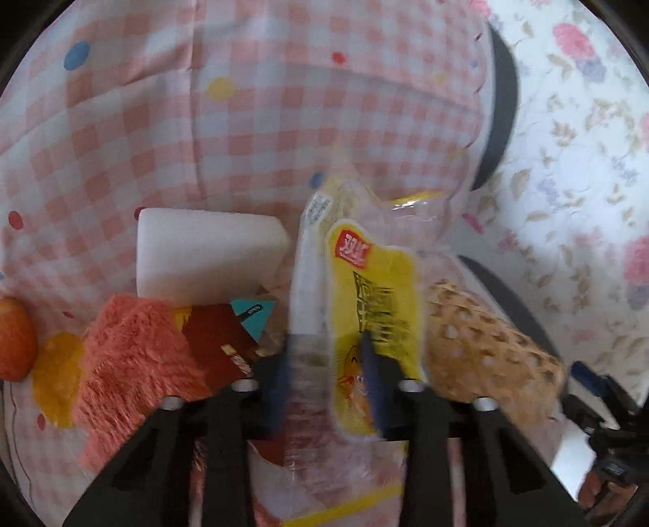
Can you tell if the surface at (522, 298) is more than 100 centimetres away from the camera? no
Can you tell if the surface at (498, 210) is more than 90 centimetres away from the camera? no
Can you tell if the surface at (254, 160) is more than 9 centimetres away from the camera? yes
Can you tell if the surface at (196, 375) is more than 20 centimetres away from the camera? no
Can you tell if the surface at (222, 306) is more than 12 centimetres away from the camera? yes
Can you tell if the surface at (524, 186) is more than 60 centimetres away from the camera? no
